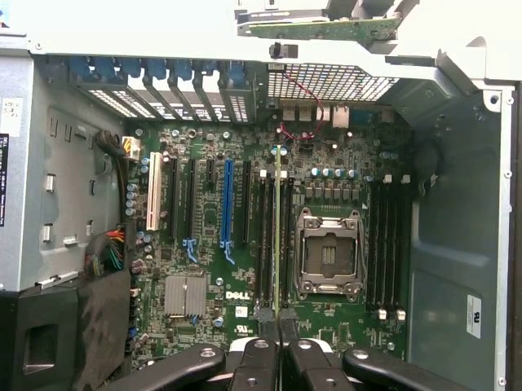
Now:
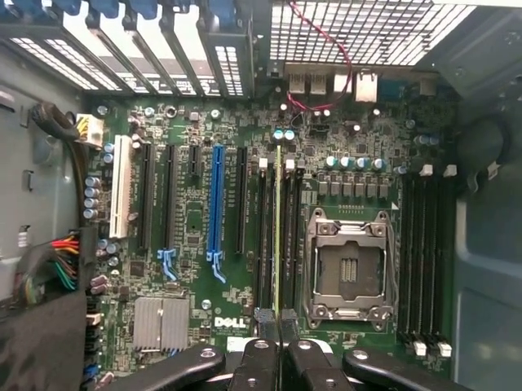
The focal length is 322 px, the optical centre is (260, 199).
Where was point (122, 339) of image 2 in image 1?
[155, 308]
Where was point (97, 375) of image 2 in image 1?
[135, 335]
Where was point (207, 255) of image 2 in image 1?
[220, 243]
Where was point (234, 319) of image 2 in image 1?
[241, 293]
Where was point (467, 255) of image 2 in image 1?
[419, 243]
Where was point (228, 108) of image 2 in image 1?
[236, 131]
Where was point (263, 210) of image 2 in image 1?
[263, 209]
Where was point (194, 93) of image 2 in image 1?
[210, 119]
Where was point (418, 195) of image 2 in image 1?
[382, 198]
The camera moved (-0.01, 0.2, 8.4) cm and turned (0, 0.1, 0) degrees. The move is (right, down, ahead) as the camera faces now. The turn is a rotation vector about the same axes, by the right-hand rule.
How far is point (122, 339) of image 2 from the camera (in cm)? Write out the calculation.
Same point in image 1: (155, 308)
Lens distortion: small
With the camera's turn undone = (155, 308) rotated by (0, -0.1, 0) degrees = (154, 308)
Disparity in x = 154 − 122 = 32 px
Pixels from centre = 154 − 260 = -106 px
Depth = (focal length × move right − pixels from centre × move ahead) ÷ disparity = (322 × (-0.01) − (-106) × 8.4) ÷ 32 = (-3.22 − (-890.4)) ÷ 32 = 887.18 ÷ 32 = 27.7 cm
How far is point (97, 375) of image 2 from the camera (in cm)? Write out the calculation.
Same point in image 1: (135, 335)
Lens distortion: small
With the camera's turn undone = (135, 335) rotated by (0, -0.1, 0) degrees = (134, 335)
Disparity in y = 335 − 375 = -40 px
Pixels from centre = 335 − 199 = 136 px
Depth = (focal length × move down − pixels from centre × move ahead) ÷ disparity = (322 × 0.2 − 136 × 8.4) ÷ (-40) = (64.4 − 1142.4) ÷ (-40) = -1078 ÷ (-40) = 26.9 cm
